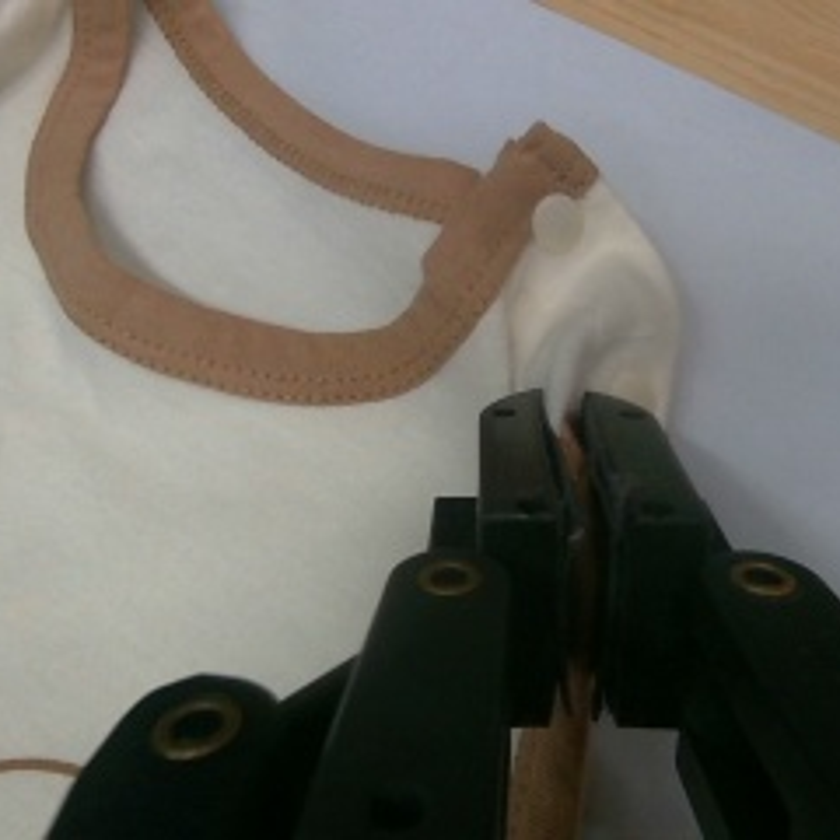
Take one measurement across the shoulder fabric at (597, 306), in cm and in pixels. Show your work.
Actual span ≈ 2.4 cm
Endpoints: (506, 314), (677, 300)
Span in pixels = √((677 − 506)² + (314 − 300)²) = 172 px
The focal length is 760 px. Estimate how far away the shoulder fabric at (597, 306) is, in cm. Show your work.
Distance = focal length × actual span ÷ span in pixels = 760 × 2.4 ÷ 172 = 10.6 cm
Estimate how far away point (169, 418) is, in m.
0.119
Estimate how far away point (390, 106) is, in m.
0.146
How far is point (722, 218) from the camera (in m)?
0.132
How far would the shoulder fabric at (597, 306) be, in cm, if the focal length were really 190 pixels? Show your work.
Distance = focal length × actual span ÷ span in pixels = 190 × 2.4 ÷ 172 = 2.7 cm
